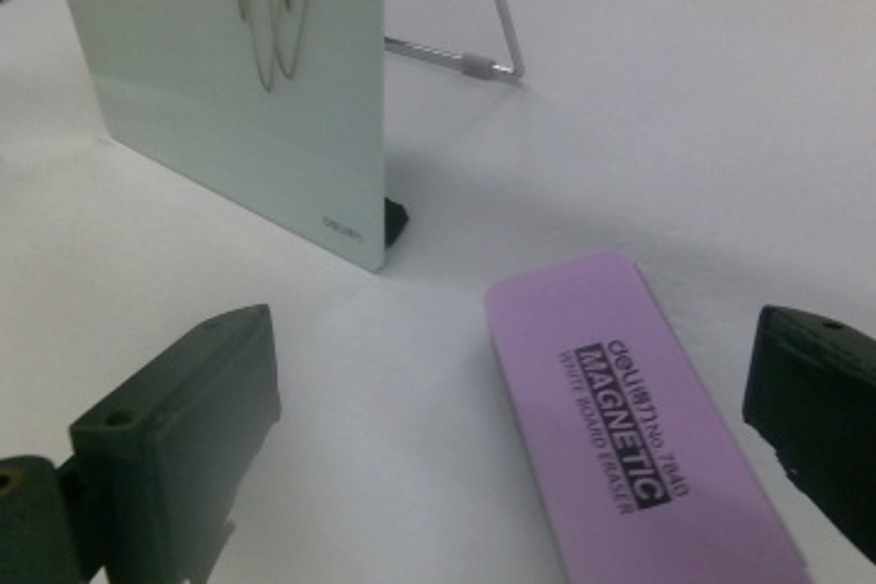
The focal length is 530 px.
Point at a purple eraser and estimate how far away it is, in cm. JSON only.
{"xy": [660, 512], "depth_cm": 12.4}
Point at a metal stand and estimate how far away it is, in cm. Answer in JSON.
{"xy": [475, 66], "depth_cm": 28.6}
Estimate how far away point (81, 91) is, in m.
0.343
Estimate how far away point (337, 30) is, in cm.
17.0
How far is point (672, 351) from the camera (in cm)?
14.7
